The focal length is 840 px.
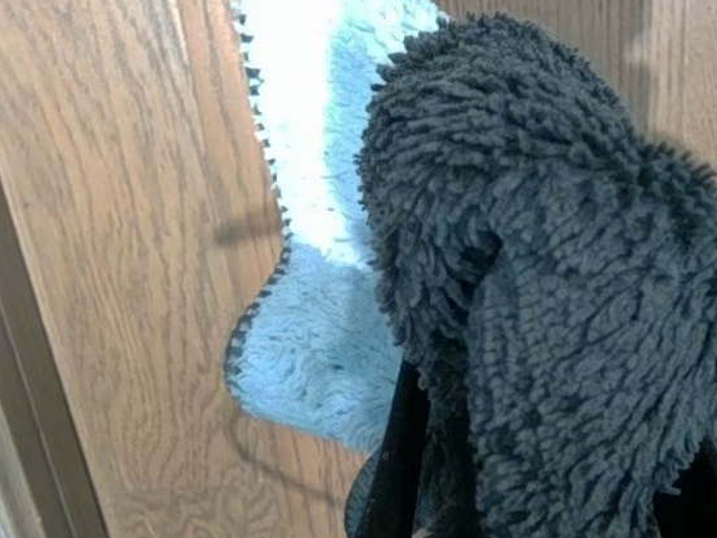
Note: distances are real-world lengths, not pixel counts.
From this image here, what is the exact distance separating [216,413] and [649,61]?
349 mm

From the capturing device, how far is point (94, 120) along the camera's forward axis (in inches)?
20.23

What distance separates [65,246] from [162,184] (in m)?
0.078

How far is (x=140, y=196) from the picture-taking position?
1.727ft

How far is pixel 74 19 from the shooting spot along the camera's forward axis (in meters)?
0.495

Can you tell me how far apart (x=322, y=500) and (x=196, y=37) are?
0.310 meters

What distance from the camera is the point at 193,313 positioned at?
54.9cm

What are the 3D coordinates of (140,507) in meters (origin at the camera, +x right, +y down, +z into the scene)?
(-0.154, 0.172, 0.610)

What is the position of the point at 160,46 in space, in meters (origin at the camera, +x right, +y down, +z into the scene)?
(-0.107, -0.122, 0.493)

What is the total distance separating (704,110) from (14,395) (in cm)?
44.2

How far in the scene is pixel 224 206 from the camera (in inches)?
20.50

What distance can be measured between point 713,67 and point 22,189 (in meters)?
0.409

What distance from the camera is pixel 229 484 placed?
0.591m

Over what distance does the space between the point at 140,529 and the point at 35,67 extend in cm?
32.2

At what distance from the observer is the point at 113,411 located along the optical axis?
1.919ft

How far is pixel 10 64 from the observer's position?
1.676 feet

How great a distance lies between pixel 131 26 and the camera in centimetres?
49.2

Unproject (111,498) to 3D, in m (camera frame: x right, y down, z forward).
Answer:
(-0.174, 0.165, 0.612)
